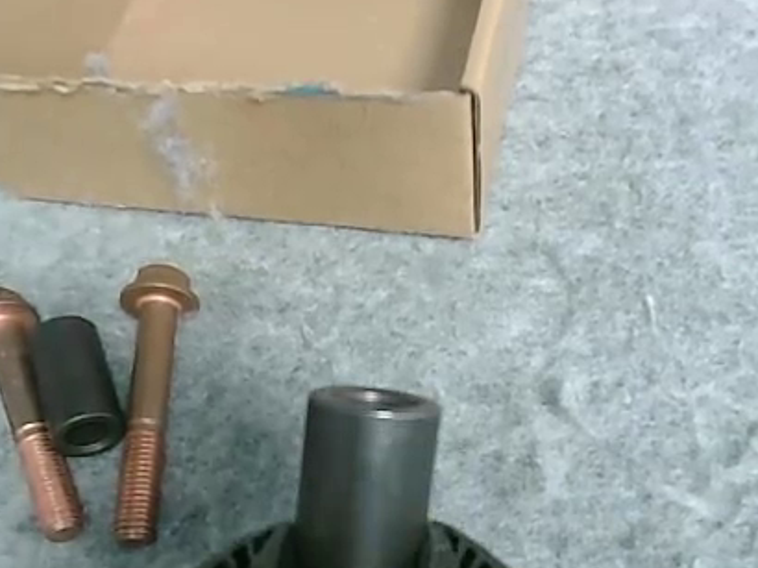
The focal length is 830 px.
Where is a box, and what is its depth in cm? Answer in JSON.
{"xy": [246, 150], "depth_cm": 21.7}
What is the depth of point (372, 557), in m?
0.117
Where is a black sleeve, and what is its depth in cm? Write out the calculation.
Location: (365, 500)
Opposite edges: (296, 517), (425, 532)
Apparent span = sqrt((425 - 296)**2 + (532 - 517)**2) = 130 px
True span ~ 1.9 cm
Depth = focal length * true span / apparent span = 830 * 1.9 / 130 = 12.1 cm
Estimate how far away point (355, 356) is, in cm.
22.2
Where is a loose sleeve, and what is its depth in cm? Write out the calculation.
Location: (78, 382)
Opposite edges: (54, 317), (94, 453)
Apparent span = sqrt((94 - 54)**2 + (453 - 317)**2) = 142 px
True span ~ 3.8 cm
Depth = focal length * true span / apparent span = 830 * 3.8 / 142 = 22.2 cm
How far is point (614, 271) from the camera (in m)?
0.227
